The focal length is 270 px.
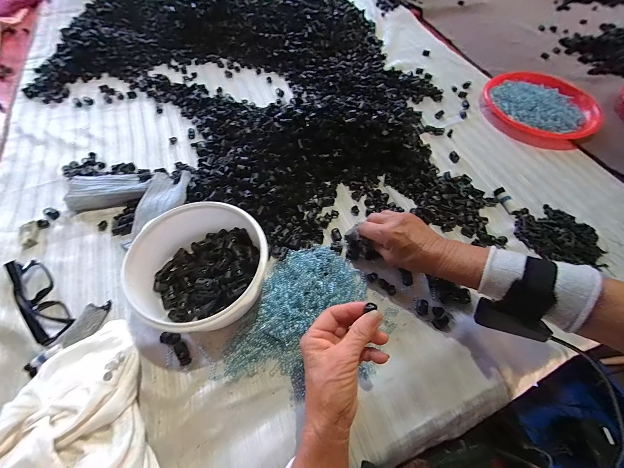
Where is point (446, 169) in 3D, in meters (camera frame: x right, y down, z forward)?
(0.239, -0.114, 0.475)

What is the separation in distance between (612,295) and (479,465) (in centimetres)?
25.0

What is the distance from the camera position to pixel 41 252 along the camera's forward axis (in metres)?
0.39

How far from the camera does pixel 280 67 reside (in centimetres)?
63.4

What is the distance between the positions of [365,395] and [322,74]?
2.020ft

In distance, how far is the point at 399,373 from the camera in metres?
0.32

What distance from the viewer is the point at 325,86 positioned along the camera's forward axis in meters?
0.59

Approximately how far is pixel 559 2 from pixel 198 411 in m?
1.20

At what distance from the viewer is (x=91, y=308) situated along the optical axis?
0.34 metres

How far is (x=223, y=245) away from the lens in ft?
1.19

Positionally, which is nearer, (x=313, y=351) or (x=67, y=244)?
(x=313, y=351)

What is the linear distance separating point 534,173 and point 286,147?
41.4 cm

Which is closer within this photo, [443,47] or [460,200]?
[460,200]

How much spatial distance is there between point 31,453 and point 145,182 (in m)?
0.34

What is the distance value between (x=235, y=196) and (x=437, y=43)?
662 millimetres

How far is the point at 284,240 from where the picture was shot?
1.303 ft

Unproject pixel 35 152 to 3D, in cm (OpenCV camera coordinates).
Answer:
(-51.9, -15.3, 50.0)

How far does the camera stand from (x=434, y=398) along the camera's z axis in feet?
1.01

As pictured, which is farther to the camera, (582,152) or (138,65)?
(138,65)

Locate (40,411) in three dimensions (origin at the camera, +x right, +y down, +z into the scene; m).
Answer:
(-0.257, 0.169, 0.253)

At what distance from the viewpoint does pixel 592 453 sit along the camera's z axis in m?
0.44

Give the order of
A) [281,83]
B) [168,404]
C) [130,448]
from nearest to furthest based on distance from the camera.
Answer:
[130,448]
[168,404]
[281,83]

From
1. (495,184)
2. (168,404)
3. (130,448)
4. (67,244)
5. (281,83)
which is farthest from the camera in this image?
(281,83)
